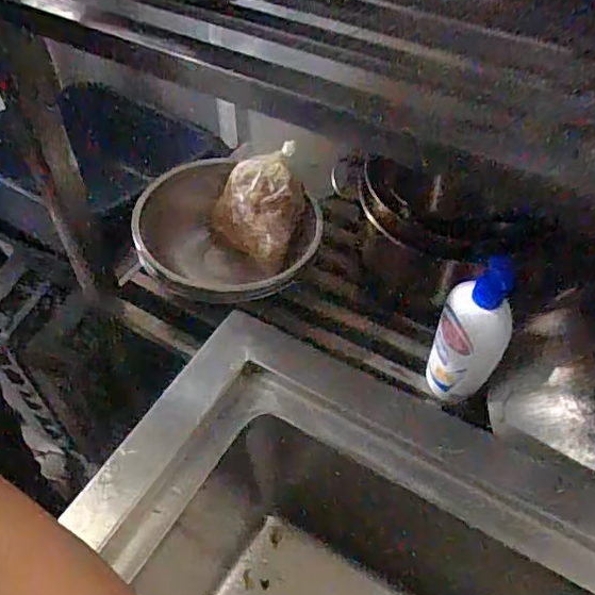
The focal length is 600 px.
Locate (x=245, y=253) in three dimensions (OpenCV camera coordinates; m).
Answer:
(-0.077, -0.062, 0.877)

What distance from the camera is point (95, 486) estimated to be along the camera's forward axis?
47.8 cm

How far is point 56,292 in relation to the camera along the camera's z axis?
94.2 cm

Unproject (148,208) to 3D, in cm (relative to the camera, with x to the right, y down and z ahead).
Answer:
(-22.5, -13.3, 89.6)

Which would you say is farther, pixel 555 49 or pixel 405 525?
pixel 405 525

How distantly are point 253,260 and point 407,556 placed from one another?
1.465 feet

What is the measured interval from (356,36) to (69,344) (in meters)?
0.620

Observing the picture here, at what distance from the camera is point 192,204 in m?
0.888

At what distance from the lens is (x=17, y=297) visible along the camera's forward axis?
967 millimetres

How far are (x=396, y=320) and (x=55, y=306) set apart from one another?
0.540 m

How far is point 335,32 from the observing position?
627 mm

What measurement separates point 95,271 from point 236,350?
0.437m

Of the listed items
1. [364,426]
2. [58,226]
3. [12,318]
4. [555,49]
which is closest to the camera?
[364,426]

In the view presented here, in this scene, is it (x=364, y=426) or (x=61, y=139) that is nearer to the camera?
(x=364, y=426)

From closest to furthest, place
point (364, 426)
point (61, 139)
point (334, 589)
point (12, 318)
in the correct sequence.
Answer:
point (364, 426)
point (334, 589)
point (61, 139)
point (12, 318)

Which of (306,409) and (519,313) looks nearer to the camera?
(306,409)

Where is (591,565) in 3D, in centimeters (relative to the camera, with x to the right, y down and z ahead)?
(23.0, 21.2, 47.3)

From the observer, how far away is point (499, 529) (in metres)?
0.494

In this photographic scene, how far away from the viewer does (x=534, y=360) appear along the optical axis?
0.663 meters

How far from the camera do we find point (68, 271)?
921 millimetres

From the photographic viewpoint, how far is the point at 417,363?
2.638ft

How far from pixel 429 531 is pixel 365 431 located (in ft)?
0.810

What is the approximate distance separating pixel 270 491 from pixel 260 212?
1.232ft
